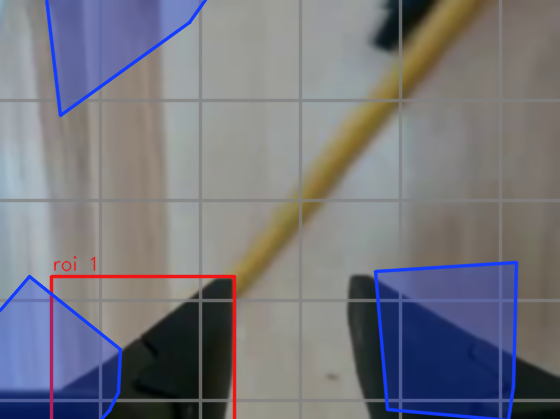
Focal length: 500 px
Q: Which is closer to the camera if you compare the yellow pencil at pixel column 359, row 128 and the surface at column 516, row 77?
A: The surface at column 516, row 77.
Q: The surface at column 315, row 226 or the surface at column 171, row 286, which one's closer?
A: The surface at column 315, row 226.
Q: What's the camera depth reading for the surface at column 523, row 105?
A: 12.6 cm.
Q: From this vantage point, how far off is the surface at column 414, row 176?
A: 14.1 cm.
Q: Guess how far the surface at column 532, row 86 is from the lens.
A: 12.5 cm.
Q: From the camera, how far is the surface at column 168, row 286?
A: 19.3 cm.
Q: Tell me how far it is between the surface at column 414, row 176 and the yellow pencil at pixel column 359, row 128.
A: 2.1 cm.
